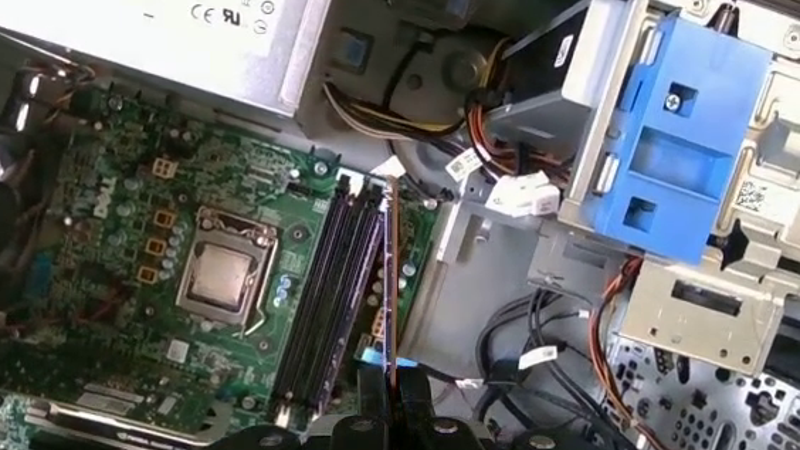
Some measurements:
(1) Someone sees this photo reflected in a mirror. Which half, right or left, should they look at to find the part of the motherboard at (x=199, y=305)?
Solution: right
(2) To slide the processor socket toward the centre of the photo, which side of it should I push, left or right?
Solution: left
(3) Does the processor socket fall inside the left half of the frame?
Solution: yes
